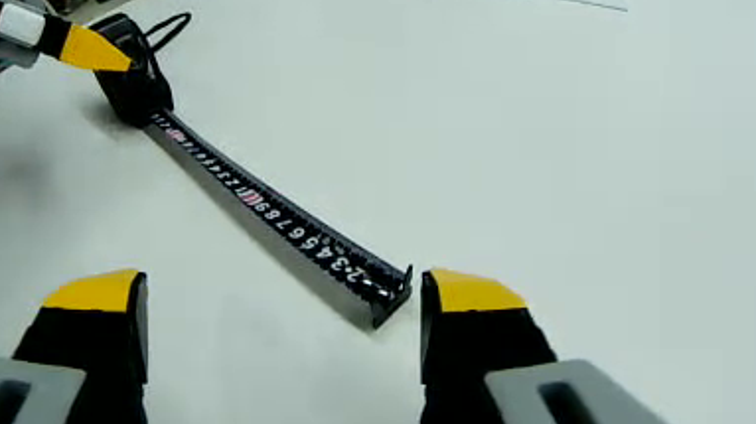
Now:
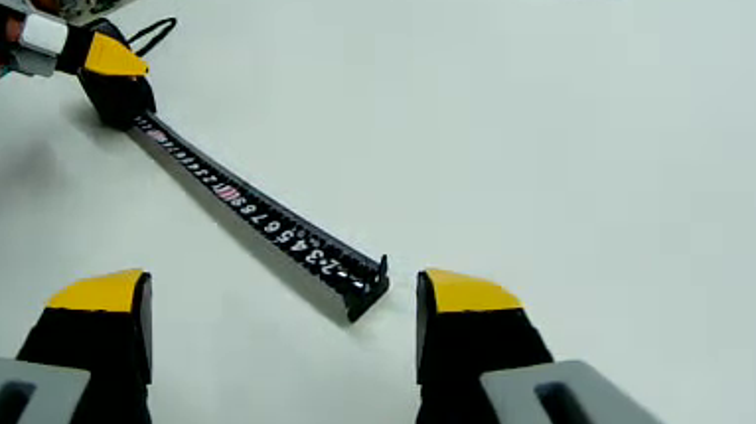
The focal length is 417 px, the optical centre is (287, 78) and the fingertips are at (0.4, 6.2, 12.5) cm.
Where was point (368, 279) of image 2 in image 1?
[392, 287]
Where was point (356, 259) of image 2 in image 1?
[381, 268]
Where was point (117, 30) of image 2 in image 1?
[134, 24]
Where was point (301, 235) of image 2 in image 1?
[326, 242]
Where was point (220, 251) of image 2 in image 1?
[241, 254]
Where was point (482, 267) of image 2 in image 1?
[486, 268]
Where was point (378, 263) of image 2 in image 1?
[403, 272]
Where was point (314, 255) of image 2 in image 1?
[339, 262]
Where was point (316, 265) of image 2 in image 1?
[342, 272]
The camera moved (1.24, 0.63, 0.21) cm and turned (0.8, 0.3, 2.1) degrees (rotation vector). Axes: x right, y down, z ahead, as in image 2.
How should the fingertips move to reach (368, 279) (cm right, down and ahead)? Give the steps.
Same point in image 1: (392, 287)
Lens distortion: too large to triangulate
Estimated depth ≈ 15.0 cm
Right of the camera ≈ 3.2 cm
Down from the camera ≈ 8.0 cm
Offset = (right, down, depth) - fingertips = (3.2, 8.0, 15.0) - (0.4, 6.2, 12.5) = (2.8, 1.8, 2.5) cm
Between the fingers? no
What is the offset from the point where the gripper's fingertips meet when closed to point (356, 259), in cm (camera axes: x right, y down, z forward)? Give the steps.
Same point in image 1: (381, 268)
Lens distortion: too large to triangulate
Estimated depth ≈ 16.1 cm
Right of the camera ≈ 2.9 cm
Down from the camera ≈ 7.6 cm
Offset = (right, down, depth) - fingertips = (2.9, 7.6, 16.1) - (0.4, 6.2, 12.5) = (2.5, 1.4, 3.6) cm
Between the fingers? no
